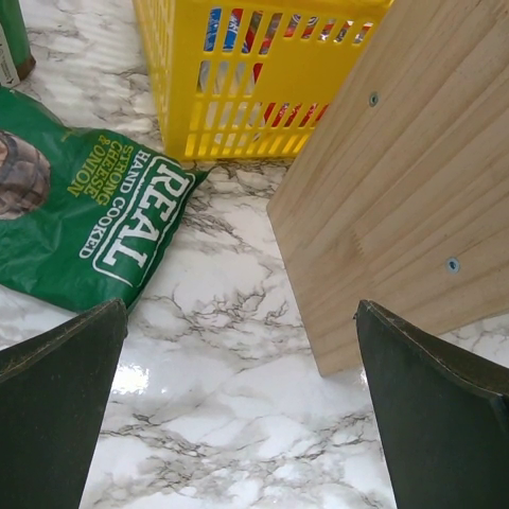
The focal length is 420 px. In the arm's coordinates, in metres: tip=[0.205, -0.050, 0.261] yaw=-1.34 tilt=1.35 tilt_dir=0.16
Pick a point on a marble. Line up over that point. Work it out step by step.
Marble: at (225, 419)
Going straight down, the gripper lands at: (162, 402)
Error right in the image ≈ 0.057 m
Error up in the image ≈ -0.012 m
Image right, in the arm's axes = (cos(yaw), sin(yaw)) = (cos(-1.34), sin(-1.34)) = (0.229, -0.973)
Image up, in the arm's axes = (-sin(yaw), cos(yaw)) = (0.973, 0.229)
Move = error right × image right + error up × image up = 0.057 × (0.229, -0.973) + (-0.012) × (0.973, 0.229) = (0.001, -0.058) m
New position = tip + move = (0.205, -0.050) + (0.001, -0.058) = (0.206, -0.108) m
Distance to move = √(0.001² + (-0.058)²) = 0.058 m
Lined up to begin with (within 0.02 m)? 0.058 ≥ 0.02, so no
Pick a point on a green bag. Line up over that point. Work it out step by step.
Green bag: at (67, 214)
Going straight down, the gripper lands at: (162, 402)
Error right in the image ≈ -0.105 m
Error up in the image ≈ 0.154 m
Image right, in the arm's axes = (cos(yaw), sin(yaw)) = (cos(-1.34), sin(-1.34)) = (0.229, -0.973)
Image up, in the arm's axes = (-sin(yaw), cos(yaw)) = (0.973, 0.229)
Move = error right × image right + error up × image up = -0.105 × (0.229, -0.973) + 0.154 × (0.973, 0.229) = (0.126, 0.137) m
New position = tip + move = (0.205, -0.050) + (0.126, 0.137) = (0.331, 0.087) m
Distance to move = √(0.126² + 0.137²) = 0.186 m
Lined up to begin with (within 0.02 m)? 0.186 ≥ 0.02, so no
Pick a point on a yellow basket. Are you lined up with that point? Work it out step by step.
Yellow basket: at (229, 101)
Going straight down, the gripper lands at: (162, 402)
Error right in the image ≈ 0.021 m
Error up in the image ≈ 0.249 m
Image right, in the arm's axes = (cos(yaw), sin(yaw)) = (cos(-1.34), sin(-1.34)) = (0.229, -0.973)
Image up, in the arm's axes = (-sin(yaw), cos(yaw)) = (0.973, 0.229)
Move = error right × image right + error up × image up = 0.021 × (0.229, -0.973) + 0.249 × (0.973, 0.229) = (0.247, 0.037) m
New position = tip + move = (0.205, -0.050) + (0.247, 0.037) = (0.452, -0.013) m
Distance to move = √(0.247² + 0.037²) = 0.250 m
Lined up (within 0.02 m)? 0.250 ≥ 0.02, so no
